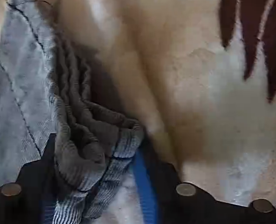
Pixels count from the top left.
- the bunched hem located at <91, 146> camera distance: 10.8 cm
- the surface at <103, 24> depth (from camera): 13.4 cm
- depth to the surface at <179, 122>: 10.8 cm
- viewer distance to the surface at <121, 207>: 12.9 cm
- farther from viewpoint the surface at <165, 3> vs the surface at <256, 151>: the surface at <165, 3>
